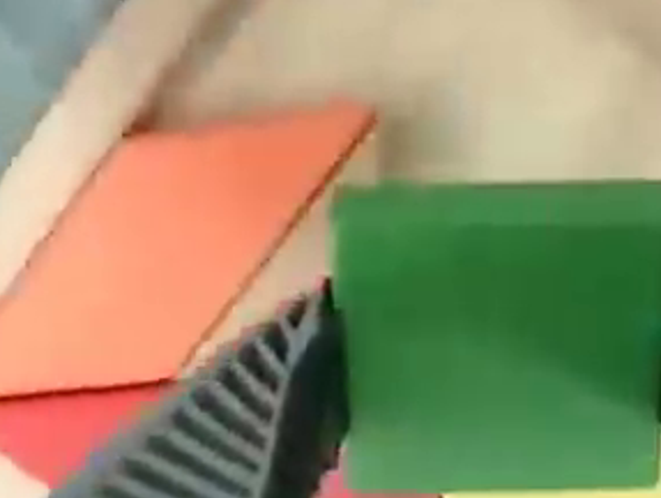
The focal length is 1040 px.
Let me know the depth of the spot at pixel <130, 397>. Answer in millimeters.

150 millimeters

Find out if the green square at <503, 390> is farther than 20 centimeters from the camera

nope

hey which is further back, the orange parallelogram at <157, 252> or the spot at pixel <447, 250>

the orange parallelogram at <157, 252>

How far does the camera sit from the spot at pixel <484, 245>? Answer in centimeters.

10.9 centimeters

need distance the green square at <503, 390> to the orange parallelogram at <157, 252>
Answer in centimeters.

5.0 centimeters

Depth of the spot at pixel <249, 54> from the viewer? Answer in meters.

0.131 meters

